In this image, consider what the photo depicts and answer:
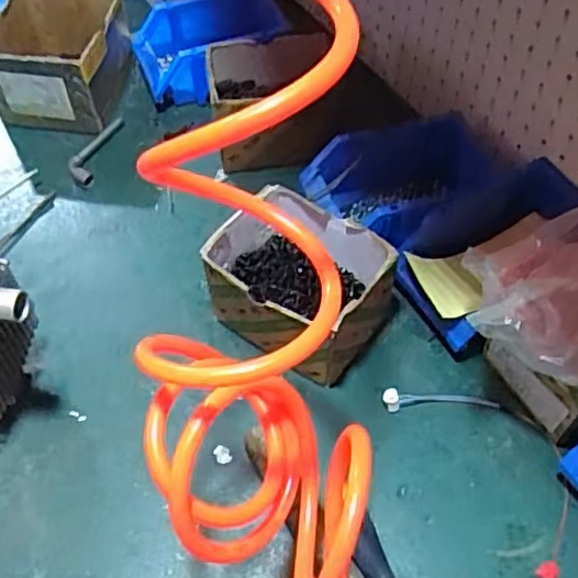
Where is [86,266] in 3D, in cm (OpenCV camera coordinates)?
(-21.0, -2.3, 70.2)

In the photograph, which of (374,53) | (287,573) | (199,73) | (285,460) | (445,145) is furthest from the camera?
(374,53)

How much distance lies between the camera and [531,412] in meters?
0.580

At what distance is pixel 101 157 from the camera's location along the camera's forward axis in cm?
78.9

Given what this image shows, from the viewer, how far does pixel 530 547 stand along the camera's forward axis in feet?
1.730

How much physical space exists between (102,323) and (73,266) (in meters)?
0.086

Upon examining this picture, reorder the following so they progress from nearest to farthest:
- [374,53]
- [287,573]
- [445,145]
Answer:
[287,573], [445,145], [374,53]

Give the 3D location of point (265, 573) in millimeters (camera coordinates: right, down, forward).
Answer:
(-18, 219, 523)

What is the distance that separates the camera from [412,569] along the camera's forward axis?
1.713 feet

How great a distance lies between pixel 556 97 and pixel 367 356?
29.7 cm

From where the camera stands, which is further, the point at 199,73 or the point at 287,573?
the point at 199,73

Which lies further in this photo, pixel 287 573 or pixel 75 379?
pixel 75 379

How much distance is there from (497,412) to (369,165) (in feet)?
0.927

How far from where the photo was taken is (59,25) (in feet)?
2.779

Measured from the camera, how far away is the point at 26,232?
0.732 meters

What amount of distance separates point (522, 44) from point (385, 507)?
17.47 inches

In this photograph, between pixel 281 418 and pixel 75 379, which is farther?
pixel 75 379

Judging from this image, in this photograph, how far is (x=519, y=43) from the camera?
2.082 ft

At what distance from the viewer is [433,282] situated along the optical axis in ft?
1.989

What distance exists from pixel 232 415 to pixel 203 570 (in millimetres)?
127

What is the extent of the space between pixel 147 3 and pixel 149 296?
0.528m

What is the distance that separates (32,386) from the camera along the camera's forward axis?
2.035 feet

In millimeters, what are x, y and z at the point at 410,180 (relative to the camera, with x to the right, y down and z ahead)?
(130, -116, 715)
